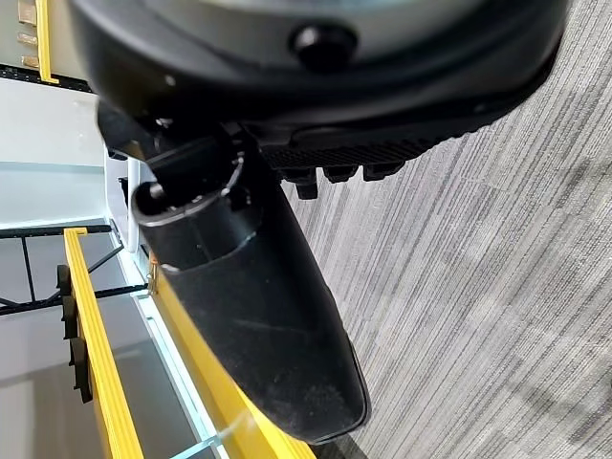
Looking through the camera, pixel (x=98, y=106) is about 6.4 cm away.
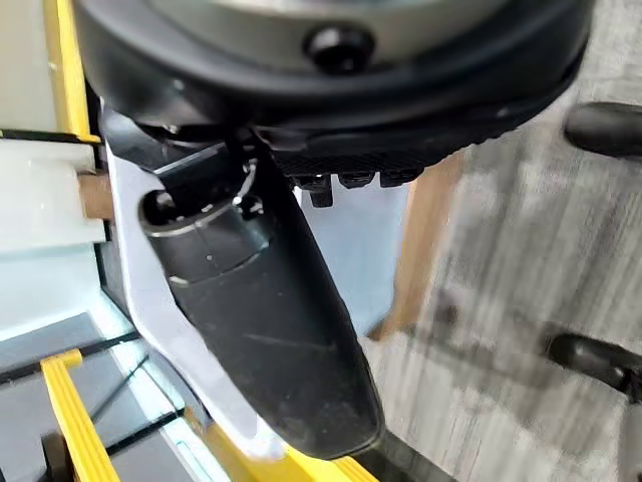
Looking through the camera, pixel (x=550, y=168) is about 50.4 cm away.
